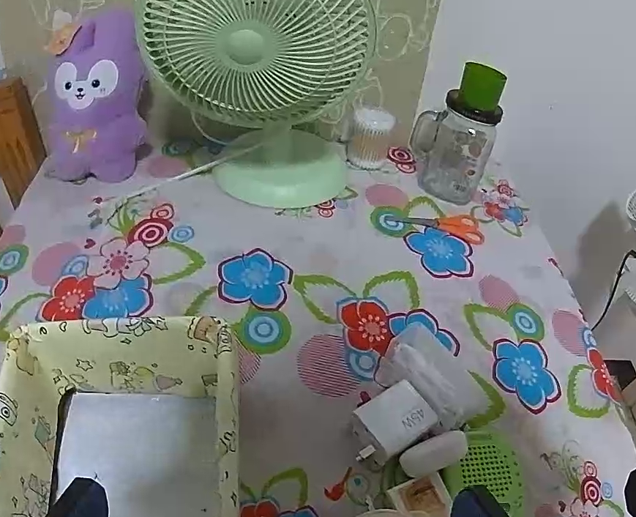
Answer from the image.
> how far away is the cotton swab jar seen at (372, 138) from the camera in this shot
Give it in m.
0.595 m.
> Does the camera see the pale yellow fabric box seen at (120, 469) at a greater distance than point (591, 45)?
No.
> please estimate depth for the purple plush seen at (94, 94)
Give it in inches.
19.1 in.
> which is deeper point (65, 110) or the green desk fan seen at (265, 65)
Point (65, 110).
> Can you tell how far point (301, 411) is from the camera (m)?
0.349 m.
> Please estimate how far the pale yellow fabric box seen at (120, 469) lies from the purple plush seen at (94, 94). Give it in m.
0.436 m.
